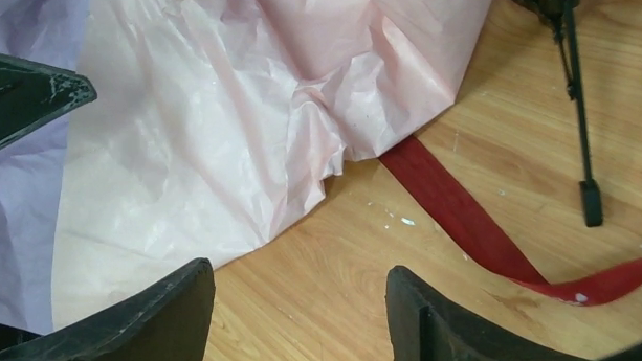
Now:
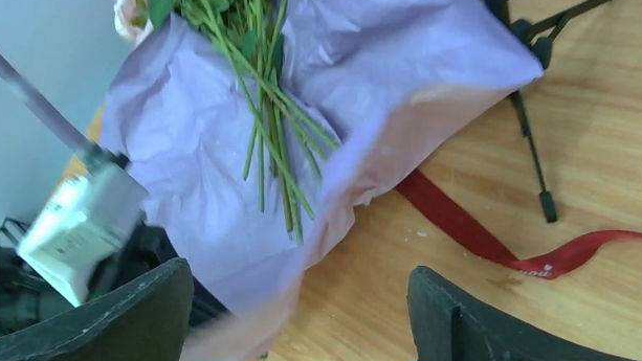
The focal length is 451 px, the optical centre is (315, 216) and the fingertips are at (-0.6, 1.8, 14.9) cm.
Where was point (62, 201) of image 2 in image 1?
out of view
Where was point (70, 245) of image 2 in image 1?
out of view
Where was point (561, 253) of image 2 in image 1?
[604, 280]
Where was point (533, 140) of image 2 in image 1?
[583, 97]
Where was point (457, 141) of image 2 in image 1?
[465, 89]
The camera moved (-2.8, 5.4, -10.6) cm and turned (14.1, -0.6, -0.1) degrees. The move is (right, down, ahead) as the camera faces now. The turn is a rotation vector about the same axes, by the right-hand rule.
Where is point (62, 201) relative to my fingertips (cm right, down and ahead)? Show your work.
Same point in image 1: out of view, so can't triangulate
Depth ≈ 21.8 cm
Right of the camera ≈ -12.4 cm
Down from the camera ≈ -0.7 cm
Offset = (right, down, depth) − fingertips = (-12.4, -0.7, 21.8) − (-0.6, 1.8, 14.9) = (-11.8, -2.5, 6.9) cm
Between the fingers? no
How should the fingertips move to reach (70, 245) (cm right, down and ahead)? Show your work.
Same point in image 1: out of view, so can't triangulate
Depth ≈ 21.3 cm
Right of the camera = (x − centre x) × depth / focal length = (70 − 315) × 21.3 / 451 = -11.6 cm
Down from the camera = (y − centre y) × depth / focal length = (245 − 216) × 21.3 / 451 = 1.4 cm
Offset = (right, down, depth) − fingertips = (-11.6, 1.4, 21.3) − (-0.6, 1.8, 14.9) = (-11.0, -0.4, 6.4) cm
Between the fingers? no
